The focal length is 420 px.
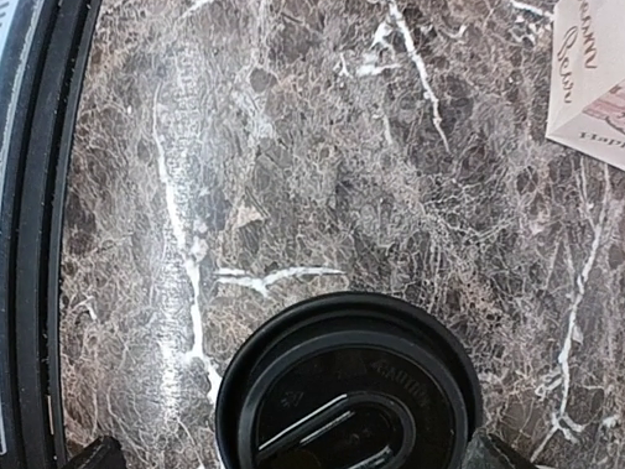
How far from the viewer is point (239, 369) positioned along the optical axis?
0.411 ft

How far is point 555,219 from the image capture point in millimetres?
238

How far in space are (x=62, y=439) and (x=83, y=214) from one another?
0.16 meters

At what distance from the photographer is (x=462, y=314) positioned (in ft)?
0.77

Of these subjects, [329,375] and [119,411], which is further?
[119,411]

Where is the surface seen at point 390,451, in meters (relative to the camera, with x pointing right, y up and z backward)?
(0.024, -0.065, -0.114)

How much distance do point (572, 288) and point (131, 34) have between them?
13.34 inches

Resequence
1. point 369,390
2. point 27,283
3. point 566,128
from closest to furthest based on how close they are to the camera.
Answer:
point 369,390 < point 566,128 < point 27,283

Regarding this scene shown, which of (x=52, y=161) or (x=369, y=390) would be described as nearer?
(x=369, y=390)

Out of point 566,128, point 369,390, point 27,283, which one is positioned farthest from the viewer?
point 27,283

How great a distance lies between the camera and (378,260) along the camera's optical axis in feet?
0.78

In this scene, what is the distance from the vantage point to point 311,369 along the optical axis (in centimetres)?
11.6

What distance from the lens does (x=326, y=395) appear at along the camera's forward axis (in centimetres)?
11.6

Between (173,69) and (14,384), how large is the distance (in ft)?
0.81

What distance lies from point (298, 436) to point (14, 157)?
27.6 centimetres

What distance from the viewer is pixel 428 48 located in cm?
24.8

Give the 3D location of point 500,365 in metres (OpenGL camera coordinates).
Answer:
(0.115, -0.078, -0.231)

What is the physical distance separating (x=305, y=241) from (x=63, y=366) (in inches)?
7.09

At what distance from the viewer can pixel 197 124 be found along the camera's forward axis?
248mm

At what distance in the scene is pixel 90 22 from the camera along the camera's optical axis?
0.843 feet

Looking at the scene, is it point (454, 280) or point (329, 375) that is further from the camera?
point (454, 280)

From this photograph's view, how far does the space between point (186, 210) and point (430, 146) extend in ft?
0.49

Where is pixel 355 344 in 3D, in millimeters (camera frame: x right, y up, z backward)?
(12, -31, -116)
